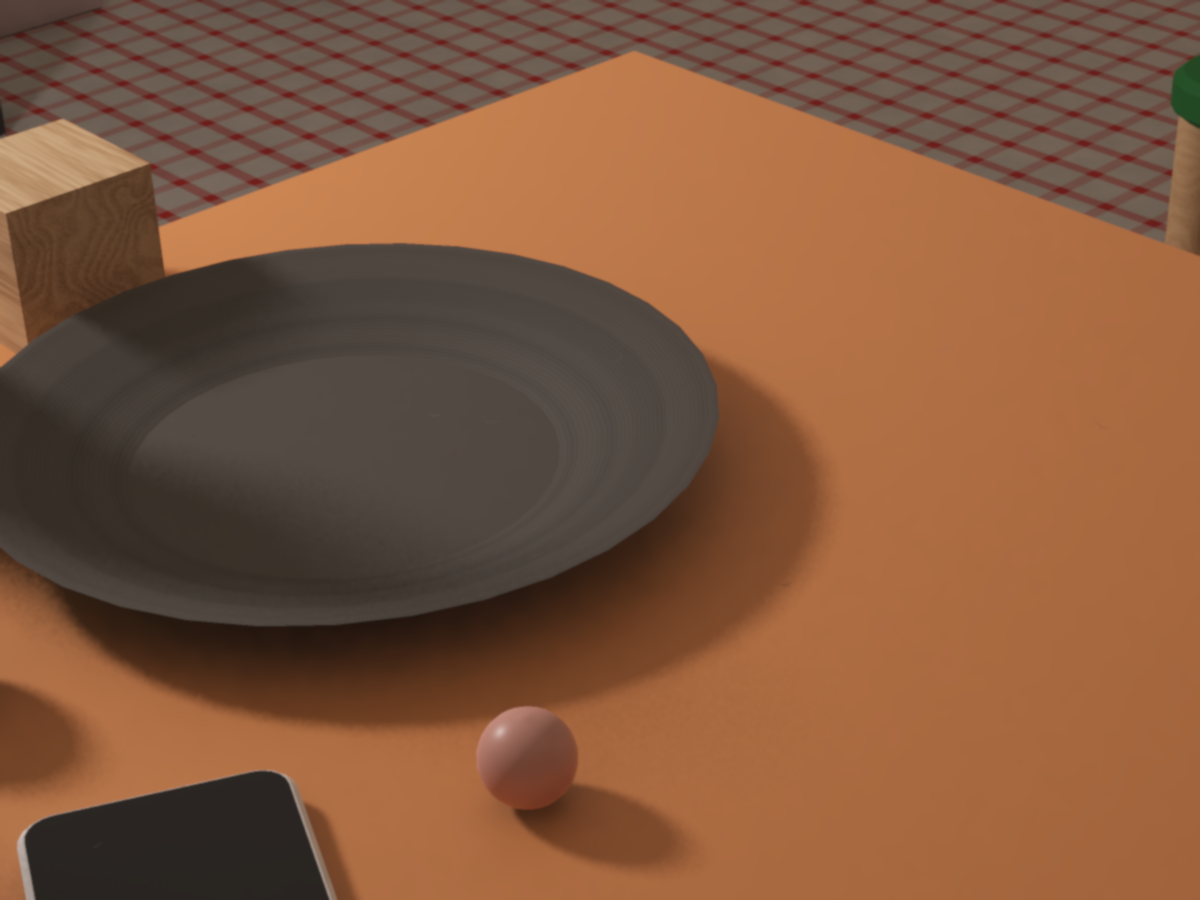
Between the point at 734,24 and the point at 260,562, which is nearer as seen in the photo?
the point at 260,562

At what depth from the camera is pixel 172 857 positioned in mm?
579

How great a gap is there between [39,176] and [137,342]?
7.1cm

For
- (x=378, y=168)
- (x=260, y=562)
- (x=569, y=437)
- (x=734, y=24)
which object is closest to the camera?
(x=260, y=562)

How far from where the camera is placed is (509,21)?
2.933 m

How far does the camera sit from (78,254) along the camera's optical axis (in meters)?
0.815

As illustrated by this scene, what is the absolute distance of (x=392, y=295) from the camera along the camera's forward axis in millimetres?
826

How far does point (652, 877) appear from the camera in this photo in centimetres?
58.0

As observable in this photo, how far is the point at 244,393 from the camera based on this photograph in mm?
787

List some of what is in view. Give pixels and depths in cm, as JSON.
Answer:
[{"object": "plate", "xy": [345, 434], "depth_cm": 76.2}, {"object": "ball", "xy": [527, 757], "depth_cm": 58.8}]

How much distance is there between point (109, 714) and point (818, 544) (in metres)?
0.214

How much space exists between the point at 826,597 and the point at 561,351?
0.155 metres

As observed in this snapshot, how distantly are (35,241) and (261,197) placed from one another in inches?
5.78

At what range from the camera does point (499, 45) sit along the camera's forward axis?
286.3 cm

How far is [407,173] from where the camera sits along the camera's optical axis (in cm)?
94.9

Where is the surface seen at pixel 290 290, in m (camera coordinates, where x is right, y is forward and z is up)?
(-0.109, 0.826, 0.056)

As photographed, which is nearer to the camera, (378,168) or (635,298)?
(635,298)

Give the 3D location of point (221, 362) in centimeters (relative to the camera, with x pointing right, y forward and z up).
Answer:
(-12.9, 80.0, 3.0)
